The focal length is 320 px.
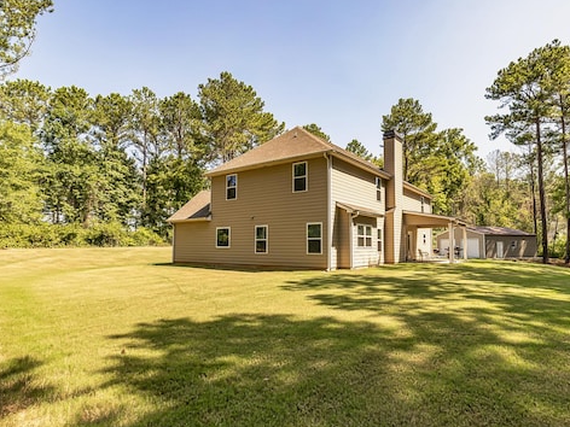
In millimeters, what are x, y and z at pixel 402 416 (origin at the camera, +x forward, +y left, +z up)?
(2237, -891, -1529)

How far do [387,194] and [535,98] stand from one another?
529 inches

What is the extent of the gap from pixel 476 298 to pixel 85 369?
6.99 meters

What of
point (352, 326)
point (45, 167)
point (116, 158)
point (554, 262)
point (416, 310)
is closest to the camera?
point (352, 326)

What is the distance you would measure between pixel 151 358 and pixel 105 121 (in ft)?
119

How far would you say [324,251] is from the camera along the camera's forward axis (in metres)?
13.3

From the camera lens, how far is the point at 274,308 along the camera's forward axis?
19.7 feet

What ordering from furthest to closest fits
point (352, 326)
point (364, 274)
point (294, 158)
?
point (294, 158) → point (364, 274) → point (352, 326)

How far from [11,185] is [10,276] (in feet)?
42.9

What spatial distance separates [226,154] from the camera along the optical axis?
108 ft

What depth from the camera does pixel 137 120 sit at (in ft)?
117

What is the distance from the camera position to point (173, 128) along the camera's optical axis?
36482mm

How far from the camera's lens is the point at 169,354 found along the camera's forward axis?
3792 mm

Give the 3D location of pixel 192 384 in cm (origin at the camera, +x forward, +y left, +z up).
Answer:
(296, 82, -157)

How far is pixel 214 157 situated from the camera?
33.2 meters

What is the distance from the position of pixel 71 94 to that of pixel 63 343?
118 ft

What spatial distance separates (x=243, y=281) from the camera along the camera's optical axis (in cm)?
998

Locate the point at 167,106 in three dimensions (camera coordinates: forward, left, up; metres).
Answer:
(35.62, 12.04, 11.16)

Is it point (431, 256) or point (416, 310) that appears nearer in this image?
point (416, 310)

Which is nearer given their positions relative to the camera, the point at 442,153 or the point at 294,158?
the point at 294,158

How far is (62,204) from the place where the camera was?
99.9 ft

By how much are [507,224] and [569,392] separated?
42.1 meters

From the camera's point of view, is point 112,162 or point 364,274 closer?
point 364,274
